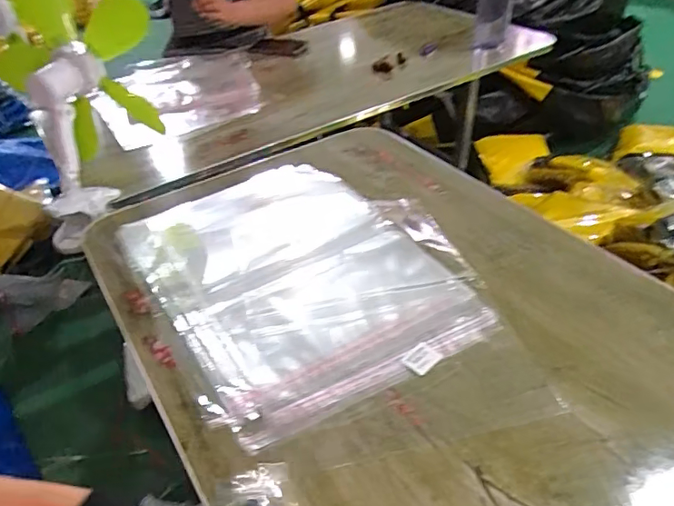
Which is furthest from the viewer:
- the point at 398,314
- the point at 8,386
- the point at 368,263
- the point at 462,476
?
the point at 8,386

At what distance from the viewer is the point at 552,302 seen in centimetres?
66.4

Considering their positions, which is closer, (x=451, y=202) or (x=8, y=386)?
(x=451, y=202)

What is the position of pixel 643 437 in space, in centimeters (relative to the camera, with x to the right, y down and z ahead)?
(29.2, 17.7, 50.5)

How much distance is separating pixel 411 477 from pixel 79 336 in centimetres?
108.7

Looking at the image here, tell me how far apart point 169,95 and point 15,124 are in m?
1.482

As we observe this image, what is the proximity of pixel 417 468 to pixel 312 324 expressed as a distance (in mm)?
221

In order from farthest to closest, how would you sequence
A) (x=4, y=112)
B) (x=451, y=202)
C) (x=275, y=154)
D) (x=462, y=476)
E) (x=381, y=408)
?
(x=4, y=112)
(x=275, y=154)
(x=451, y=202)
(x=381, y=408)
(x=462, y=476)

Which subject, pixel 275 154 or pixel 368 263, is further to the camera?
pixel 275 154

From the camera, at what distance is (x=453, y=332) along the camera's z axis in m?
0.623

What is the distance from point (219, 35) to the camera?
169.9cm

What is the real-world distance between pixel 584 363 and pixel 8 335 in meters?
1.321

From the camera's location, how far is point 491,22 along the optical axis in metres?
1.411

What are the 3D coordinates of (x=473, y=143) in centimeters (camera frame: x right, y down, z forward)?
(44.8, -35.6, 179.3)

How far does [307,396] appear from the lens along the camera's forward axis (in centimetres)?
55.3

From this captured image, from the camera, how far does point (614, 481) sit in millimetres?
468

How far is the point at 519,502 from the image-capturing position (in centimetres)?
45.7

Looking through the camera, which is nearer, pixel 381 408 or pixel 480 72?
pixel 381 408

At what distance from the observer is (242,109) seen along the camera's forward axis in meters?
1.211

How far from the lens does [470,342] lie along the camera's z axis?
0.611 metres

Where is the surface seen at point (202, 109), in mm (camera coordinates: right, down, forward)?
(-307, -323, 1197)

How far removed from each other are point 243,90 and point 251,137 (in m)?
0.246

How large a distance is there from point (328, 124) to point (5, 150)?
1541 mm
